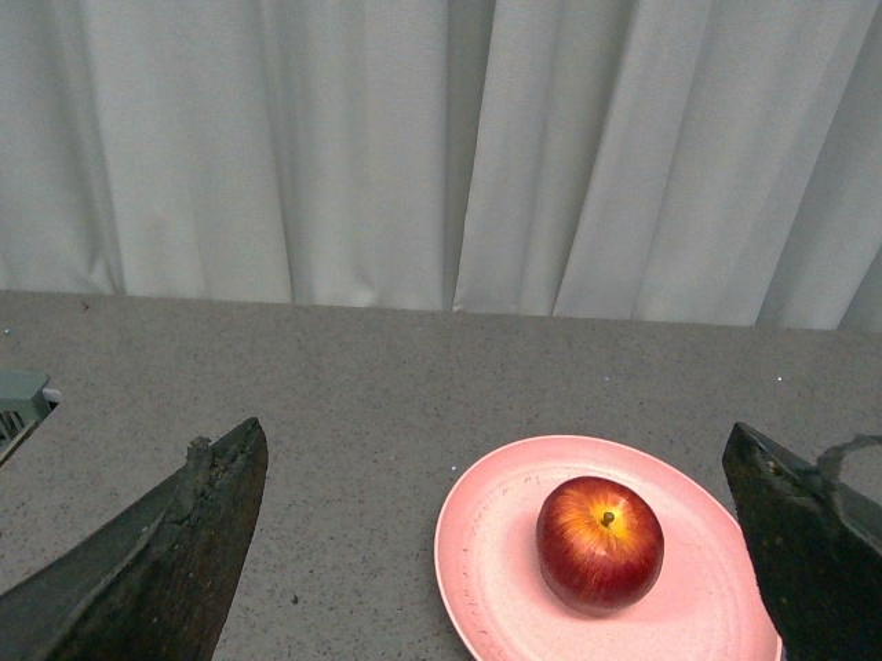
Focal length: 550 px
Input: In a left-right mirrored copy of this photo, which side shows the plate seen at (x=703, y=613), left or right?
Output: left
Input: Which edge of the photo, left or right, is the apple farther from?
Output: left
